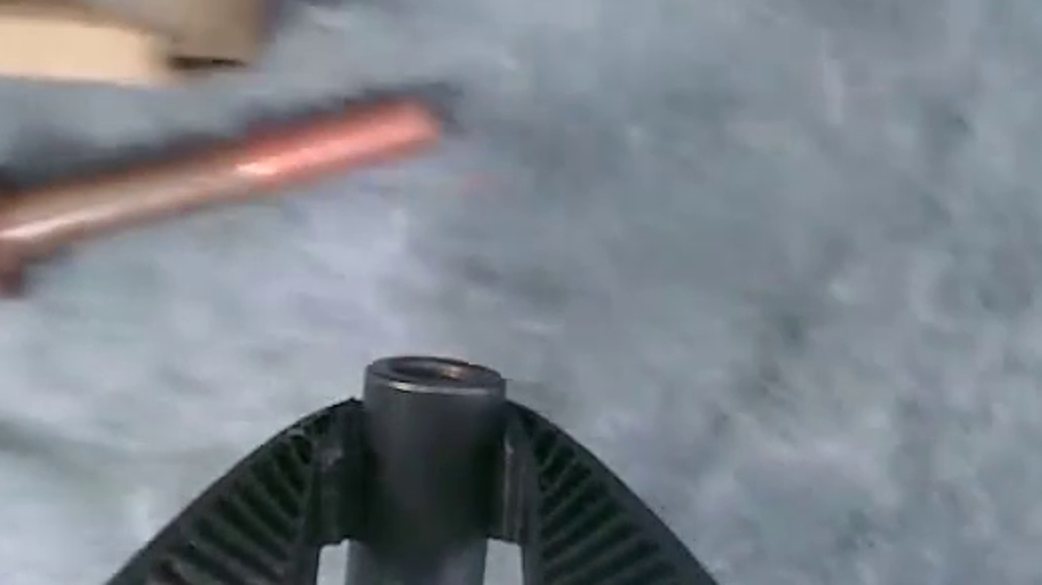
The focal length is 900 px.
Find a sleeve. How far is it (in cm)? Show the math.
Pixel: (423, 525)
Opposite edges: (369, 501), (500, 514)
Size in pixels = √((500 - 369)² + (514 - 501)²) = 132 px
Actual size ≈ 1.8 cm
Depth = focal length × actual size / size in pixels = 900 × 1.8 / 132 = 12.3 cm
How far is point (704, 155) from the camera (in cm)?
14.3
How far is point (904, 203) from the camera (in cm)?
14.4
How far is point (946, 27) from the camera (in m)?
0.139
